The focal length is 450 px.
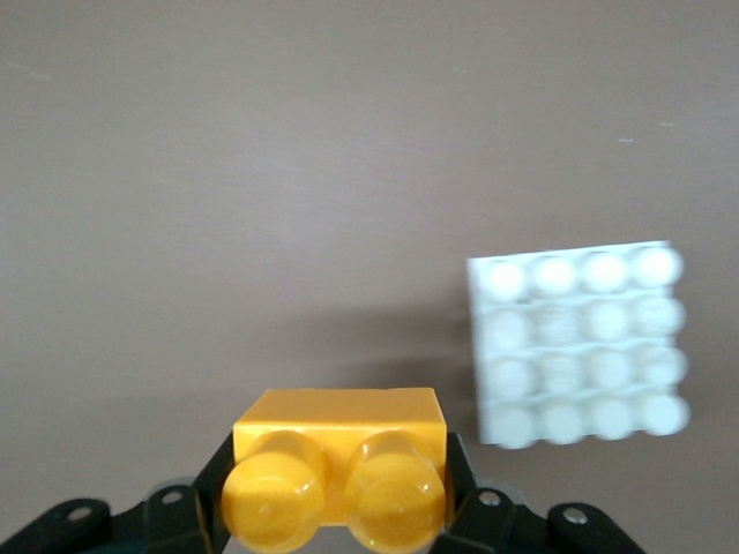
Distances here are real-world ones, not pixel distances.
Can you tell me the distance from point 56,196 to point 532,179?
321mm

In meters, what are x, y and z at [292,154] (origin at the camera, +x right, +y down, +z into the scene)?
(-0.053, -0.085, 0.295)

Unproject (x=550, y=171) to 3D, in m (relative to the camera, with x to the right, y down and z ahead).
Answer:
(0.116, -0.073, 0.293)

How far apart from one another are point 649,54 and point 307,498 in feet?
1.076

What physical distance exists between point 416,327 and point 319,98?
16.4 centimetres

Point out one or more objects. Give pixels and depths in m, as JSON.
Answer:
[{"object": "yellow block", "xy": [336, 478], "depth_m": 0.131}]

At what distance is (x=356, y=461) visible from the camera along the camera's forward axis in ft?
0.412

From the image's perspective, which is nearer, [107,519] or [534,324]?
[107,519]

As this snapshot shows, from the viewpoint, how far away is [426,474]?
0.387 ft

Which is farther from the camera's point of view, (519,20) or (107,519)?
(519,20)

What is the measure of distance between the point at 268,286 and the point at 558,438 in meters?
0.216

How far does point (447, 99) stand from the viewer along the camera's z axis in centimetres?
29.0

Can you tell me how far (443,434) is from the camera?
0.439 ft

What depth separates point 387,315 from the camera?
303 millimetres

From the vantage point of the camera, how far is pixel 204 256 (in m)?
0.302

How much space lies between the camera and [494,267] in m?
0.289

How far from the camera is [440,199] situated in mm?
296
